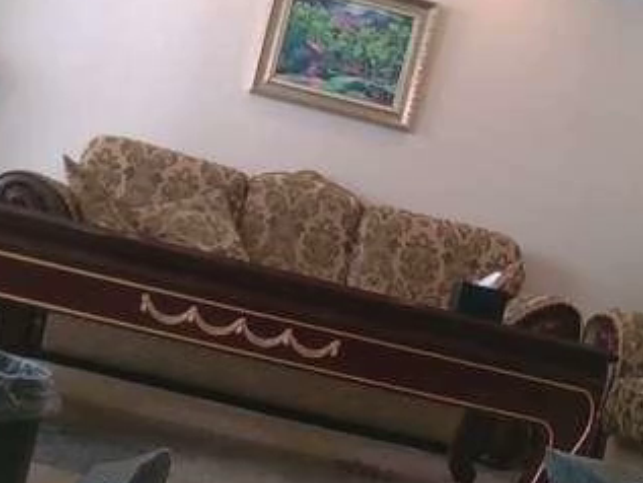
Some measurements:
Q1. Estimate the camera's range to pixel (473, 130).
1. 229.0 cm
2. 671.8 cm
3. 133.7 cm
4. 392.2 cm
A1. 4. 392.2 cm

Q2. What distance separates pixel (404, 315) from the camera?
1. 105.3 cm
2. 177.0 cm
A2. 2. 177.0 cm

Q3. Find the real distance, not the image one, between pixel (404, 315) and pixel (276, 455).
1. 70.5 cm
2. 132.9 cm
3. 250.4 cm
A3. 1. 70.5 cm

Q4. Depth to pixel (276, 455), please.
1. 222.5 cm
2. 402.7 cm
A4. 1. 222.5 cm

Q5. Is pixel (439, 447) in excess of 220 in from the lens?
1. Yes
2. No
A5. 2. No

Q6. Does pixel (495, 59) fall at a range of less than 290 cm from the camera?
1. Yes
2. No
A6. 2. No

